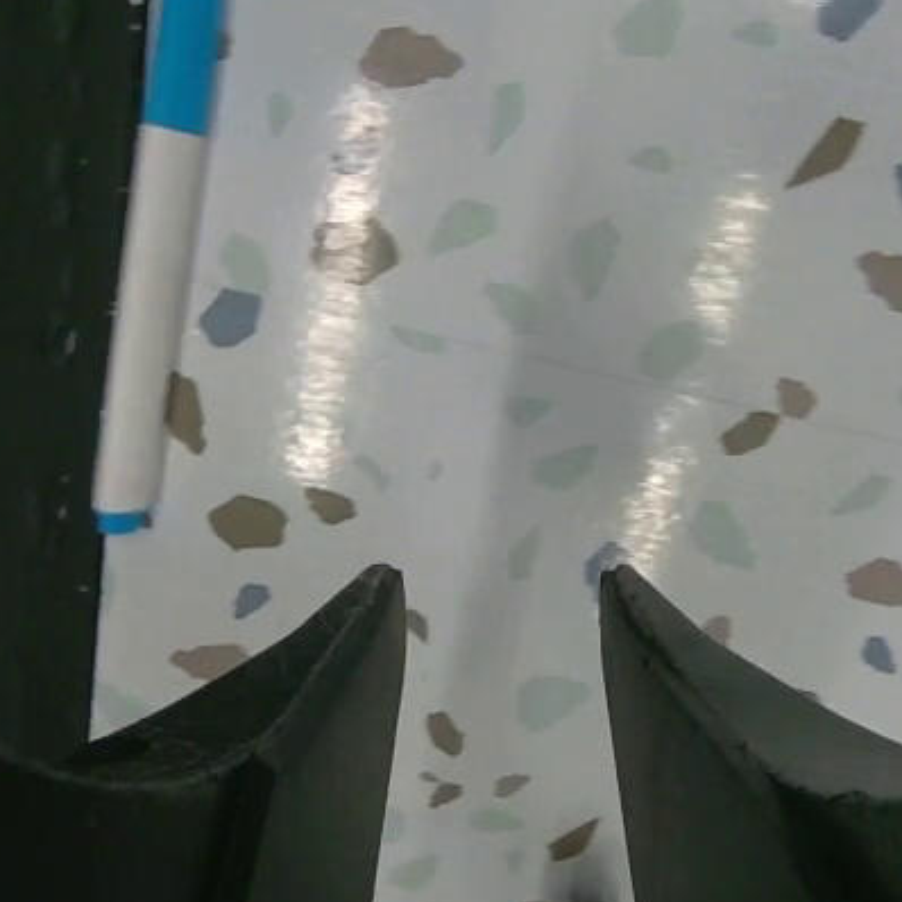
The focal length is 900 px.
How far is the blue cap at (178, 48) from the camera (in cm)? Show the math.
Real span ≈ 1.2 cm
Opposite edges: (155, 45), (218, 54)
Apparent span = √((218 - 155)² + (54 - 45)²) = 64 px
Distance = focal length × real span / apparent span = 900 × 1.2 / 64 = 16.9 cm
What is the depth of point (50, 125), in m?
0.188
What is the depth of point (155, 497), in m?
0.215
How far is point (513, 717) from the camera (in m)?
0.230
